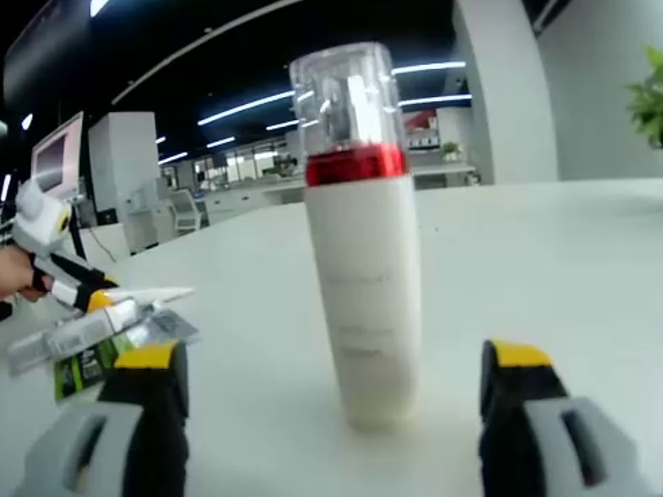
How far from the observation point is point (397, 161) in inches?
3.56

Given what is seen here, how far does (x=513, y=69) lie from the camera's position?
1898 mm

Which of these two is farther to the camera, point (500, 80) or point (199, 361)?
point (500, 80)

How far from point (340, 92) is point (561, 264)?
322 mm

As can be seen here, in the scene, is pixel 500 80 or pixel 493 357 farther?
pixel 500 80

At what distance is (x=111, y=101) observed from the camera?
114.38 inches

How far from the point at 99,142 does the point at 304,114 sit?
4991 millimetres

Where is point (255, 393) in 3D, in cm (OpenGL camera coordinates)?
(-4.6, -9.1, -15.5)

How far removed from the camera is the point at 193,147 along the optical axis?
475.2 cm

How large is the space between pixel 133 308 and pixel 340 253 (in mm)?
248

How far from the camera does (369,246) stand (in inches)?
3.76

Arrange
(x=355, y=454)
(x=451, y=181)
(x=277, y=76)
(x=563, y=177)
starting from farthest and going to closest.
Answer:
(x=277, y=76) → (x=451, y=181) → (x=563, y=177) → (x=355, y=454)

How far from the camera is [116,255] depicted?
67.33 inches

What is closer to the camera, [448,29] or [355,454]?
[355,454]

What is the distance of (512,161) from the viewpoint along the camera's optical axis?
220.5 cm

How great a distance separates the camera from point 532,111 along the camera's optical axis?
198.2 cm

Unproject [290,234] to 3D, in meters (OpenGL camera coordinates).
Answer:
(-0.086, 0.030, -0.601)

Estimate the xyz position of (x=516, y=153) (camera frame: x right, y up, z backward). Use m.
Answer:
(1.774, 0.867, -2.169)

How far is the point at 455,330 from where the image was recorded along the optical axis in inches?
7.58

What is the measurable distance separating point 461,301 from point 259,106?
5.045 meters

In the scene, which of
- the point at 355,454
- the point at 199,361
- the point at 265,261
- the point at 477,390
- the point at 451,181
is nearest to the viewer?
the point at 355,454

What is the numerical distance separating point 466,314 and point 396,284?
15.1 centimetres

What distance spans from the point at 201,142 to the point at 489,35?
4.969 metres
